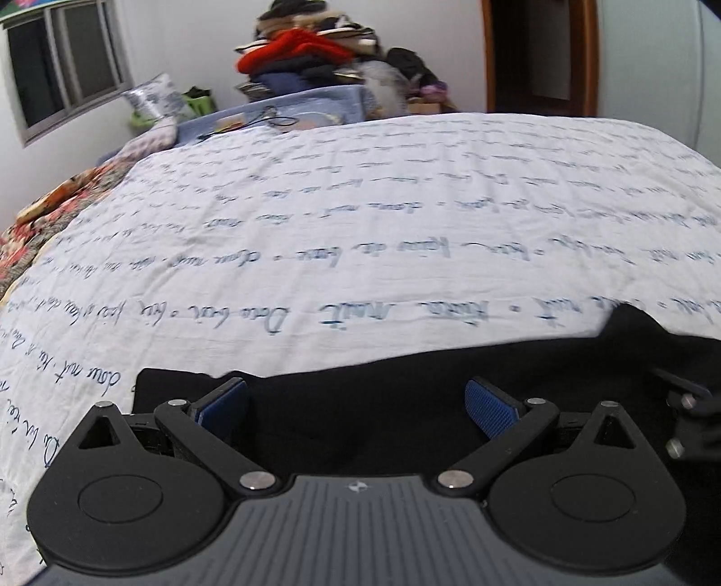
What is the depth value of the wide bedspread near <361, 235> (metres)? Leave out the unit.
0.273
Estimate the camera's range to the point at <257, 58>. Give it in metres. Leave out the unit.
1.629
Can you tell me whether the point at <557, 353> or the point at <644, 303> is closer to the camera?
point at <557, 353>
